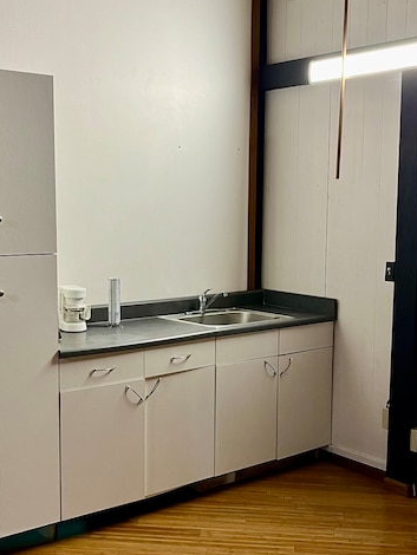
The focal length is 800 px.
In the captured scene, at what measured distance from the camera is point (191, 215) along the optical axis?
14.9 feet

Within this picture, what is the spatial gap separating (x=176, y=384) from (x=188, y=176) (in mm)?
1272

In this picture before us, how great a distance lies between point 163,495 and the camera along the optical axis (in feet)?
12.9

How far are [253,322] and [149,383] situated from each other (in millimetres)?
779

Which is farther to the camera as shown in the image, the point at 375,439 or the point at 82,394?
the point at 375,439

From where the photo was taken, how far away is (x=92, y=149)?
4.09 metres

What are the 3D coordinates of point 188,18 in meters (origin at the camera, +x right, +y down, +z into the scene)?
(-0.11, -1.42, 4.44)

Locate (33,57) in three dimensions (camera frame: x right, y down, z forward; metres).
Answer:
(-0.83, -1.04, 3.84)

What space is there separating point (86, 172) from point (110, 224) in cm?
30

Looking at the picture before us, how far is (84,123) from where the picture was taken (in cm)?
405

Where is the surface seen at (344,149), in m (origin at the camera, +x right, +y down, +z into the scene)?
(0.74, -0.69, 4.39)

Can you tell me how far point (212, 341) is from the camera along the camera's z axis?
3.96 meters

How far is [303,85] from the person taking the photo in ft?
15.0

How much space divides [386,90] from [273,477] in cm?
213

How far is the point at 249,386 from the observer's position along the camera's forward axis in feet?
13.6

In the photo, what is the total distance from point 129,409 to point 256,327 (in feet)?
2.75

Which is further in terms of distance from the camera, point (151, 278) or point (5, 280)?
point (151, 278)

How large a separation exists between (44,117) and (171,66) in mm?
1309

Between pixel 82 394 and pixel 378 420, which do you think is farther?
pixel 378 420

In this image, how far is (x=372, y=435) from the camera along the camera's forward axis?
14.3 ft

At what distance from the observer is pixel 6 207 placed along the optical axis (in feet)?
10.5
